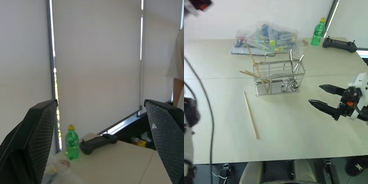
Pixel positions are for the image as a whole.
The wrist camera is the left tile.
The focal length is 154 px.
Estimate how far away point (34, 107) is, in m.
0.083
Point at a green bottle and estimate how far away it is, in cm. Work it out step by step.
Position in the image: (72, 141)
Endpoints: (71, 124), (73, 159)
Size in pixels = √((73 - 71)² + (159 - 124)²) = 35 px
Real size ≈ 15.8 cm
Depth = focal length × real size / size in pixels = 154 × 15.8 / 35 = 69.5 cm
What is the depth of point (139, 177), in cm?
55.6
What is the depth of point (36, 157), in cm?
6.8
